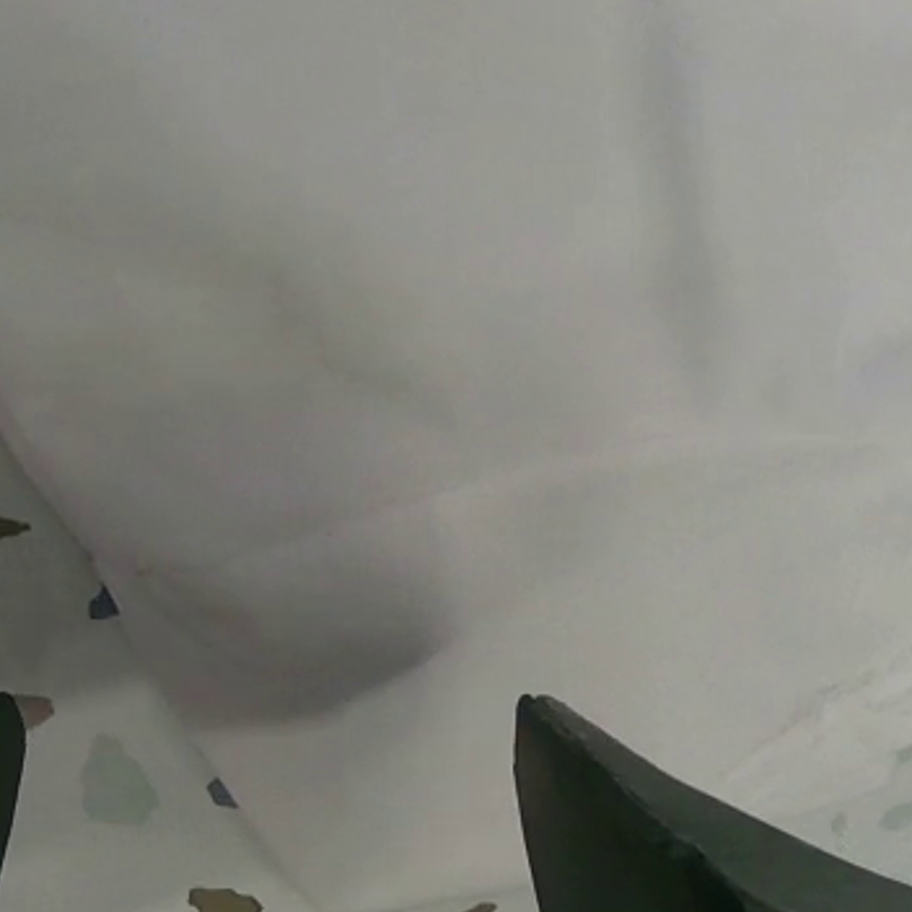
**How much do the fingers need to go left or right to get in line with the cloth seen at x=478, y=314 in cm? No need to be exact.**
right: 3

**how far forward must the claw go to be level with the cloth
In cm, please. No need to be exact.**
5

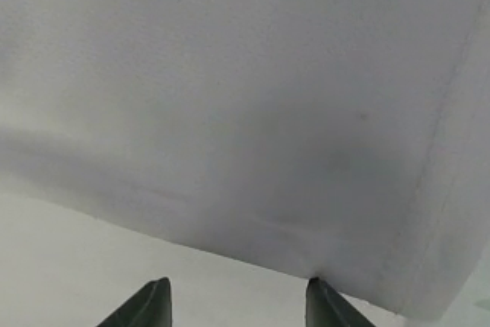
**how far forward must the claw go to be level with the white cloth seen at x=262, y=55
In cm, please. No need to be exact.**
3

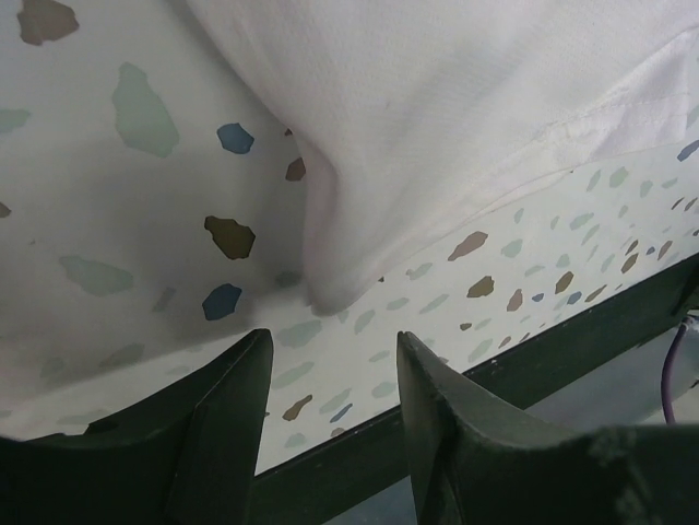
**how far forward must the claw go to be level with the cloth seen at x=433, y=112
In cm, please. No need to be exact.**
4

